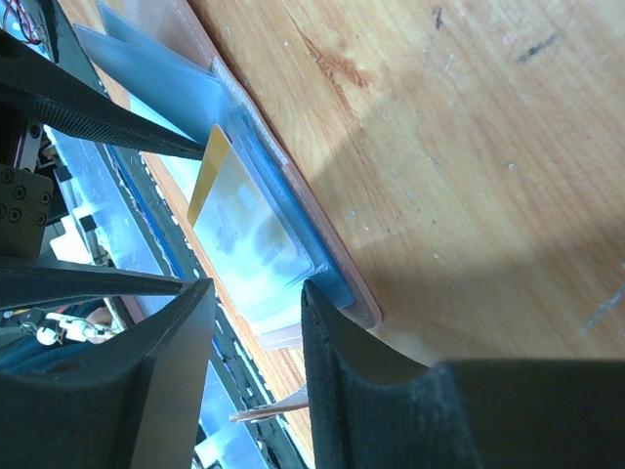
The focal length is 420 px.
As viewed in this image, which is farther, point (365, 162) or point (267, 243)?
point (267, 243)

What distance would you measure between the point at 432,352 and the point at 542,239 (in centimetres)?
5.1

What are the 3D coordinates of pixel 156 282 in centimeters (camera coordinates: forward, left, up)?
(16.0, 6.1, -1.9)

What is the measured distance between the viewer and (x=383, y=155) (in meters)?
0.103

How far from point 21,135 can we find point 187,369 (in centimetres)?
13.4

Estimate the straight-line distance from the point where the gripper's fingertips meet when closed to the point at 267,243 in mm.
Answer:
16

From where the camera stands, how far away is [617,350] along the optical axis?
0.258 ft

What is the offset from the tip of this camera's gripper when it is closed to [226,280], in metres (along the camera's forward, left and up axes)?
(0.055, 0.022, -0.004)

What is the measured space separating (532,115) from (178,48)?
138 mm

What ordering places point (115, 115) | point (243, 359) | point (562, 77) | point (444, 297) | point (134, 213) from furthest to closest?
point (134, 213)
point (243, 359)
point (115, 115)
point (444, 297)
point (562, 77)

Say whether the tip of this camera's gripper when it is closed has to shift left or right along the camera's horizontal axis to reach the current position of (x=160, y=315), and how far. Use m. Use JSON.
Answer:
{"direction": "left", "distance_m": 0.018}

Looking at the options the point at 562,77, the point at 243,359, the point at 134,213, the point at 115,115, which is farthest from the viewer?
the point at 134,213

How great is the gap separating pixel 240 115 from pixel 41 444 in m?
0.114

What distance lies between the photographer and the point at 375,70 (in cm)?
9.3

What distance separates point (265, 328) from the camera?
0.199m

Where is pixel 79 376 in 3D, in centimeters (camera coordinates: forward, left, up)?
(6.0, 3.5, -2.2)

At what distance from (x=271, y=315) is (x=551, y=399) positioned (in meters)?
0.157

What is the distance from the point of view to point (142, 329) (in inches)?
3.64

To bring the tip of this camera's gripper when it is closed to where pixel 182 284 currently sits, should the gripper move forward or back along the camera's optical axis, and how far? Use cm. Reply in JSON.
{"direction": "forward", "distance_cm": 1.9}

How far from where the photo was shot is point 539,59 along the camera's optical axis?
0.068 meters

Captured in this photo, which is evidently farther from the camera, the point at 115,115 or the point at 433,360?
the point at 115,115

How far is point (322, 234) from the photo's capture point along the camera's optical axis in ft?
0.441

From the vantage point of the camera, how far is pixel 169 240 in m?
0.327

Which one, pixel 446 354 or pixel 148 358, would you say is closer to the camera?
pixel 148 358

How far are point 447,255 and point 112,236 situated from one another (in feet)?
2.001

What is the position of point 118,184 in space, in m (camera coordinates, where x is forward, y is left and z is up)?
(0.384, 0.185, 0.048)

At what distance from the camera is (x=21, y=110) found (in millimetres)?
142
